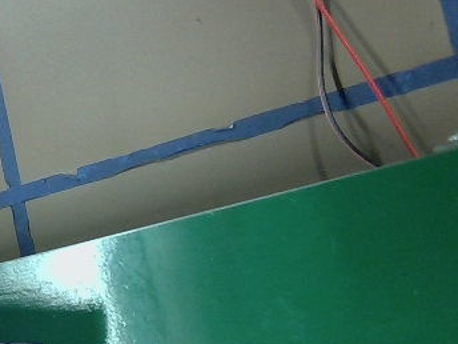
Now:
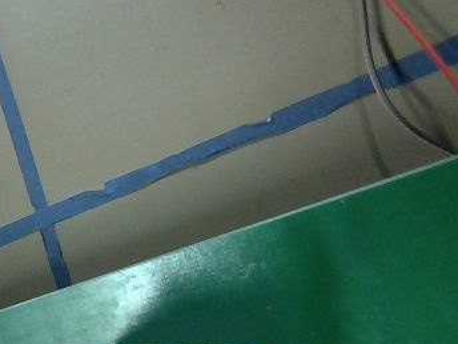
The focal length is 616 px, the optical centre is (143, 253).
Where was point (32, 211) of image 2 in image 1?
[5, 188]
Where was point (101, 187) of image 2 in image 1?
[74, 172]
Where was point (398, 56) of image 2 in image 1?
[345, 85]
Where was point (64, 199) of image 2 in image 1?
[37, 179]
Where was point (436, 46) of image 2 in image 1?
[376, 79]
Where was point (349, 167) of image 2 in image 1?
[296, 175]
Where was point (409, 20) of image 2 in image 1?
[357, 56]
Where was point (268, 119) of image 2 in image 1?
[230, 126]
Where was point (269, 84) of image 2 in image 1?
[234, 96]
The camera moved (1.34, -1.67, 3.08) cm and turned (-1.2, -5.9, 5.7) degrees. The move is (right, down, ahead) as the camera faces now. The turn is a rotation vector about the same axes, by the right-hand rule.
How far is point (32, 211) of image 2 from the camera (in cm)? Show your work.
In image 1: (5, 188)
Lens distortion: small
With the camera's turn undone = (5, 188) rotated by (1.2, 5.9, -5.7) degrees = (64, 187)
Parallax in x = 64 − 32 = 32 px
Pixels from centre = 64 − 143 = -79 px
Depth = (focal length × move right − pixels from centre × move ahead) ÷ parallax = (616 × 1.34 − (-79) × 3.08) ÷ 32 = (825.44 − (-243.32)) ÷ 32 = 1068.76 ÷ 32 = 33.4 cm
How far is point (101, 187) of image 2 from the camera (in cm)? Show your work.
In image 1: (74, 172)
Lens distortion: small
With the camera's turn undone = (74, 172) rotated by (1.2, 5.9, -5.7) degrees = (129, 164)
Parallax in x = 129 − 101 = 28 px
Pixels from centre = 129 − 143 = -14 px
Depth = (focal length × move right − pixels from centre × move ahead) ÷ parallax = (616 × 1.34 − (-14) × 3.08) ÷ 28 = (825.44 − (-43.12)) ÷ 28 = 868.56 ÷ 28 = 31.0 cm
